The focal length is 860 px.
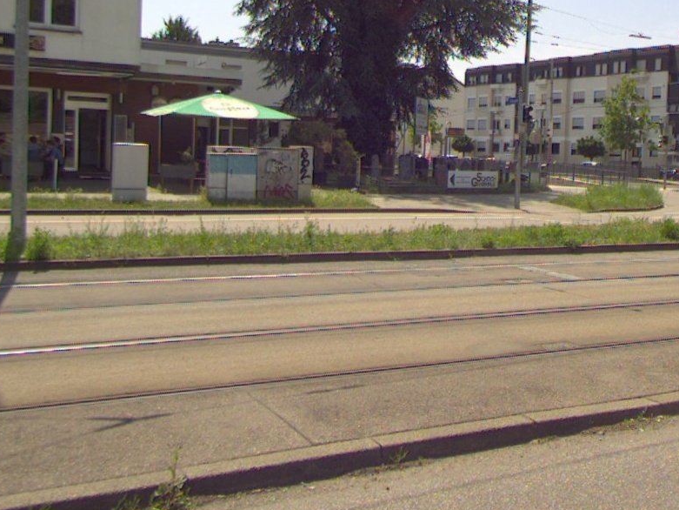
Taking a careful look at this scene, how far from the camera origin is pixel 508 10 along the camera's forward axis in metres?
35.2

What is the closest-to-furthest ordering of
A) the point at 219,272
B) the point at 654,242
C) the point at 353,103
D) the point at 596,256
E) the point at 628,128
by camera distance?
the point at 219,272 < the point at 596,256 < the point at 654,242 < the point at 353,103 < the point at 628,128

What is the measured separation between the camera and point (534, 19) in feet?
123

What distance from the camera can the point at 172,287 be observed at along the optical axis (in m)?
9.00

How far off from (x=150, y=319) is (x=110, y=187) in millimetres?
15270

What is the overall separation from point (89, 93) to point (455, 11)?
1498cm

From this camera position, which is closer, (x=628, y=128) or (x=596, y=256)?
(x=596, y=256)

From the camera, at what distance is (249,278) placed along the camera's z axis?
965 centimetres

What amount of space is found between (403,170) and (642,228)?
21.1 metres

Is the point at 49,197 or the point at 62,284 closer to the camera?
the point at 62,284

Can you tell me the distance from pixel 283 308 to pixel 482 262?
13.9ft

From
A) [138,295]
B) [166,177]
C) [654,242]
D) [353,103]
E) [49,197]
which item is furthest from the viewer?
[353,103]

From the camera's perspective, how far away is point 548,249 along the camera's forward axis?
13112mm

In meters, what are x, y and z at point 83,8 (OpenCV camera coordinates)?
(-7.78, -7.24, 26.53)

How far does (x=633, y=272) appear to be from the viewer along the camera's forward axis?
10921mm

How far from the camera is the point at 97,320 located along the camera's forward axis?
726 cm

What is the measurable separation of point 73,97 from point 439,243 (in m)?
20.1

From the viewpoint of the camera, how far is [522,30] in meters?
43.9

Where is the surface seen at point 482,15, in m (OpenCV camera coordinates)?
(5.90, -9.51, 34.36)

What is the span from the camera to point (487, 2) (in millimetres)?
34336

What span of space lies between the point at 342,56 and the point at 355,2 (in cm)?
235

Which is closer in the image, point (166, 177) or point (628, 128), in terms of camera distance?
point (166, 177)

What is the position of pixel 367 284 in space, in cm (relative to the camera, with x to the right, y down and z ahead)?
(33, 31, 957)
